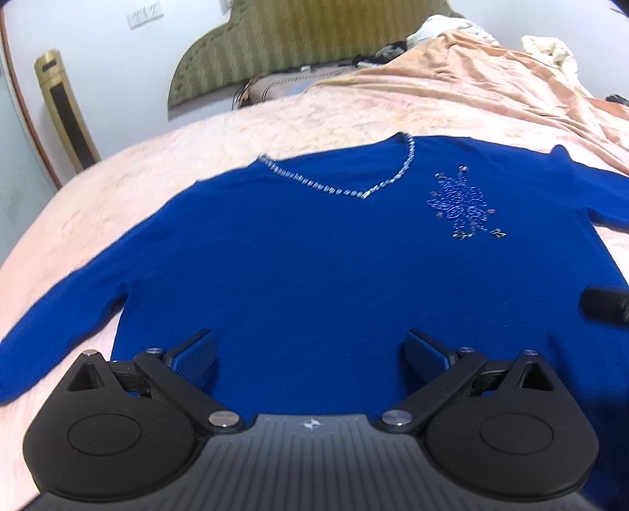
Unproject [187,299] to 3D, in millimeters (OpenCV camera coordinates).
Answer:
(-92, 26, 200)

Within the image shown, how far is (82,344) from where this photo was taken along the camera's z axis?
18.3 cm

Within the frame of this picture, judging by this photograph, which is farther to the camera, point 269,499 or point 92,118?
point 92,118

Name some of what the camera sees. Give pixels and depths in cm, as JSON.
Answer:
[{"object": "beaded neckline", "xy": [365, 194], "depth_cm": 25.6}, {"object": "pink bedspread", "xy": [118, 185], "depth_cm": 40.8}, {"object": "beaded flower motif", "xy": [464, 204], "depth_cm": 22.7}, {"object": "blue long-sleeved V-neck sweater", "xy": [299, 256], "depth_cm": 21.1}]

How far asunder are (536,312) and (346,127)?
0.35m

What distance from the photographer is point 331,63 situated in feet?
3.98

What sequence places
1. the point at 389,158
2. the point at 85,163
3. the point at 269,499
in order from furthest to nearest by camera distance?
1. the point at 85,163
2. the point at 389,158
3. the point at 269,499

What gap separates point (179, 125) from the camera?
1142 millimetres

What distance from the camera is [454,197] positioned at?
0.779 feet

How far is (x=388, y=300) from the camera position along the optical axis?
0.17 meters

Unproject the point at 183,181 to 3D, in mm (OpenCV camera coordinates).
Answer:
(-172, -108, 355)

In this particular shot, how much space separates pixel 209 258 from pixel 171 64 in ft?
4.06

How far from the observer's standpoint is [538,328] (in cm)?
13.9

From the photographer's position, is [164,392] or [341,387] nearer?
[164,392]

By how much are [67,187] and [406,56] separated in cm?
93.6

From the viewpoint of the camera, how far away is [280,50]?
3.619 feet

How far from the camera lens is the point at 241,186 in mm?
301

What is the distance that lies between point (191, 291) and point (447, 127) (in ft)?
1.25
